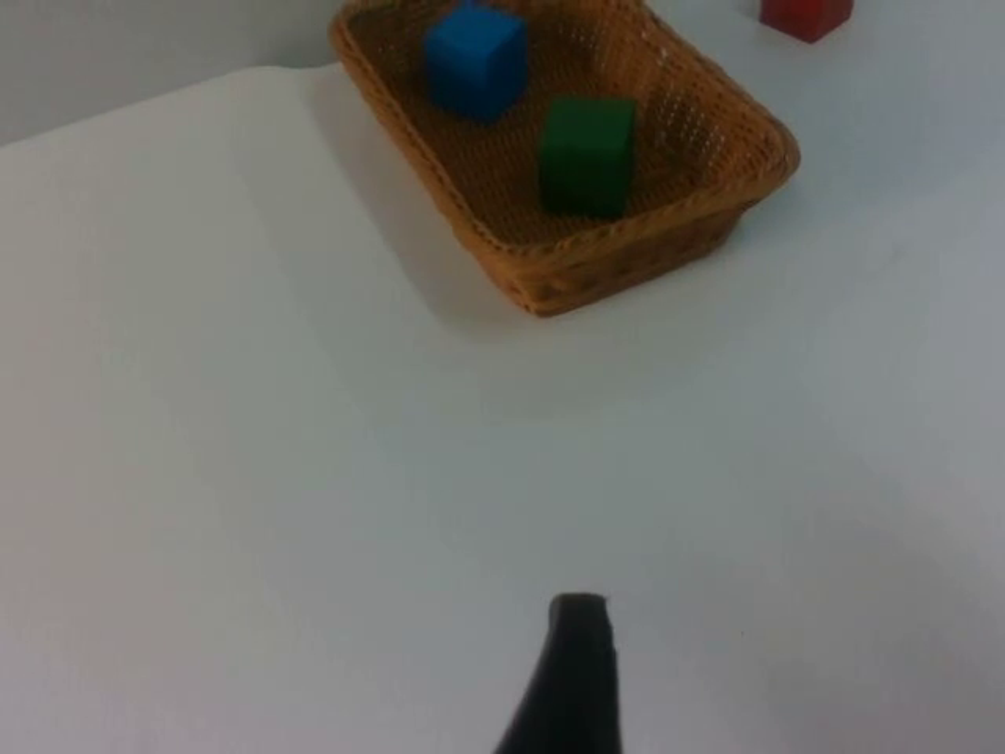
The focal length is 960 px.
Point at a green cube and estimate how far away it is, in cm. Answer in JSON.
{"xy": [588, 156], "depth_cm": 54.6}
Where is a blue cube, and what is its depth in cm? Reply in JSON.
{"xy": [476, 47], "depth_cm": 61.5}
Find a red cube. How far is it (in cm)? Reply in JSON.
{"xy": [807, 27], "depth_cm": 70.6}
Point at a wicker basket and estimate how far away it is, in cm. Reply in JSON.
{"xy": [713, 153], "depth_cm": 58.3}
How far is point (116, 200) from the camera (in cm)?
62.8
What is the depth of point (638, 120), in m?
0.64
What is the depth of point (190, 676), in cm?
41.7
